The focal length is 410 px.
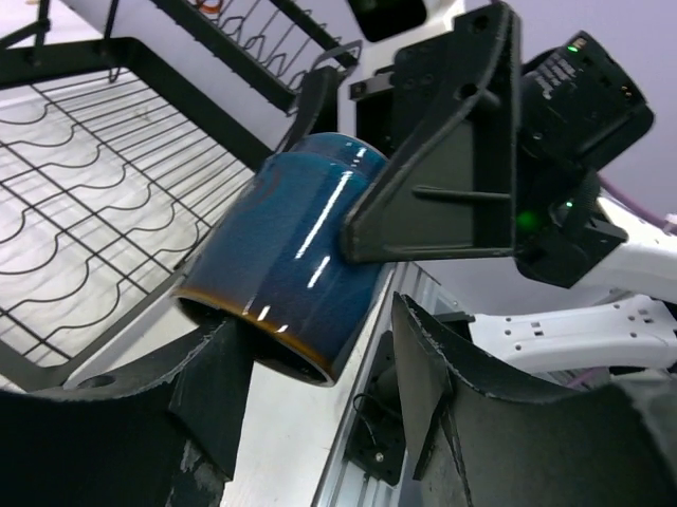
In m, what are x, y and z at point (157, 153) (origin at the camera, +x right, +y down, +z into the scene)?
(-0.242, -0.133, 0.528)

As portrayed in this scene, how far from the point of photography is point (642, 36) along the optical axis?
49.9cm

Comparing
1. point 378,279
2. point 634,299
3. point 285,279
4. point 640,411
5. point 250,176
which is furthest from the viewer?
point 250,176

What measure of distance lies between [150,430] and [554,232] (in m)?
0.27

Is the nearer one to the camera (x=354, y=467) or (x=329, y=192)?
(x=329, y=192)

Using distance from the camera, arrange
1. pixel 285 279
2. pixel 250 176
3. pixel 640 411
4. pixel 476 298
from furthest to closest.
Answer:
1. pixel 476 298
2. pixel 250 176
3. pixel 285 279
4. pixel 640 411

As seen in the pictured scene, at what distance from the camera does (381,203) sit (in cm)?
13.1

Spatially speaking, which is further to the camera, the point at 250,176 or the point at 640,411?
the point at 250,176

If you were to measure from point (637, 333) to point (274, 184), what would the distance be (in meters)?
0.41

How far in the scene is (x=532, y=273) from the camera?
0.29 m

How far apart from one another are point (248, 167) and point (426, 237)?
20.33 inches

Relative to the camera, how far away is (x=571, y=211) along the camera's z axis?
27.5 cm

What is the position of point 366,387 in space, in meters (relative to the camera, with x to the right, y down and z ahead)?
(0.027, 0.162, 0.512)

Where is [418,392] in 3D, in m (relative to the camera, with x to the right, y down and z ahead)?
(0.019, 0.035, 0.105)

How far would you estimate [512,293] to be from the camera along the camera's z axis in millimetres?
727

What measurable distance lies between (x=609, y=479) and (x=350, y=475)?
445 millimetres

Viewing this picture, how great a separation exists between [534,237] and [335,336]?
20.2 cm

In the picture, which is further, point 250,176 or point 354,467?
point 250,176

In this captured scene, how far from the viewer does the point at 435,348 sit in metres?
0.10

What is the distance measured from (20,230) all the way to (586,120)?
1.474 ft

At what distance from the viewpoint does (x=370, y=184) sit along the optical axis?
0.14m

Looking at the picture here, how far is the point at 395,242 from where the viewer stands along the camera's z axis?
13.8cm

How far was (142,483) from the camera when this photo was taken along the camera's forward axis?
0.210ft
